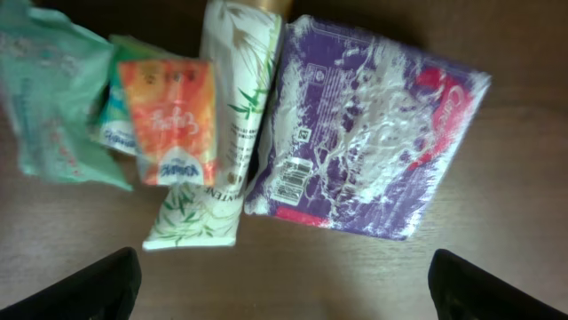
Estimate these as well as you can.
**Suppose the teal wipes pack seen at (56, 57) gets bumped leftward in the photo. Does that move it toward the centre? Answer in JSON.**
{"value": "no"}

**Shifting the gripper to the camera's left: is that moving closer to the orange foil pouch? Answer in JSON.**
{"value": "yes"}

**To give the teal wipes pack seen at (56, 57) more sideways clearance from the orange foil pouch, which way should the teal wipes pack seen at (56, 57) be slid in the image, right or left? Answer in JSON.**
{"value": "left"}

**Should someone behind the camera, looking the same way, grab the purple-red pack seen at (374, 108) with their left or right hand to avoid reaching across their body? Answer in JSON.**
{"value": "right"}

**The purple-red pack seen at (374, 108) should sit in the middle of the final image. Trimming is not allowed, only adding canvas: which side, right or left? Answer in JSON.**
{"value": "right"}

